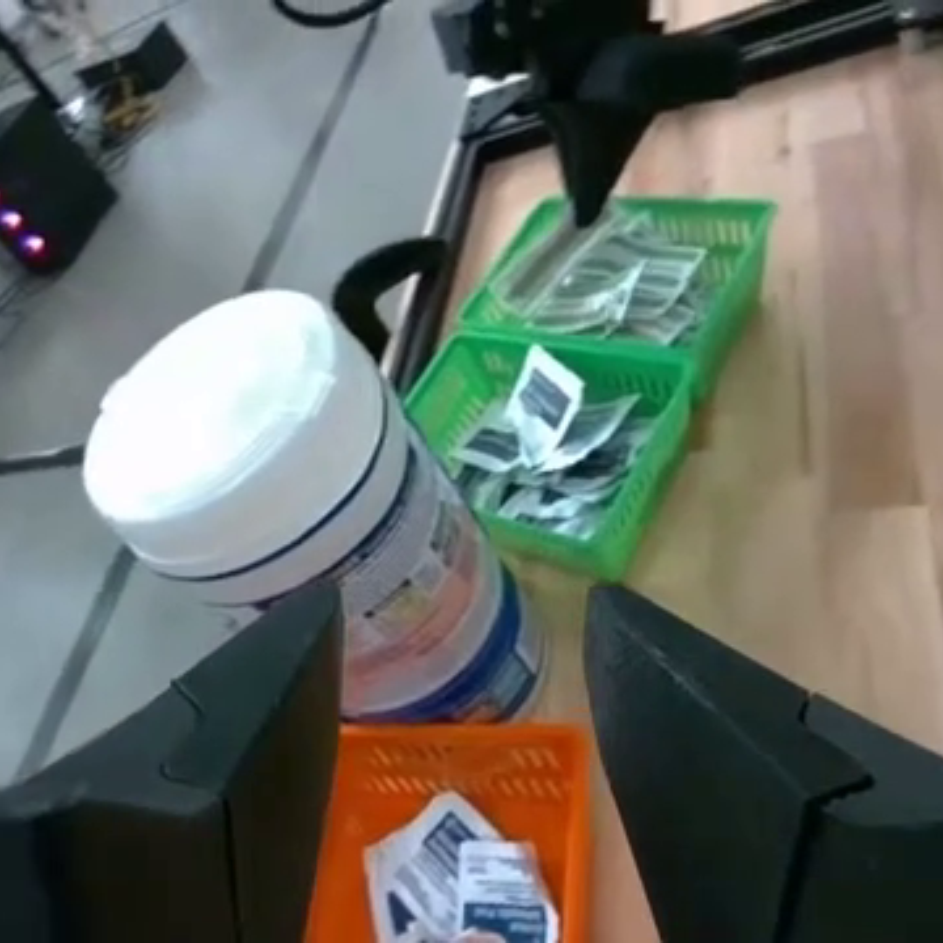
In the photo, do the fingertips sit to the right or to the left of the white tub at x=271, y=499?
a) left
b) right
b) right
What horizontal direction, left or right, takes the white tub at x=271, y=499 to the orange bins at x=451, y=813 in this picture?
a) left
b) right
b) right
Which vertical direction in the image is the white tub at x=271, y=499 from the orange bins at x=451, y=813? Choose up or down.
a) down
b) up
b) up
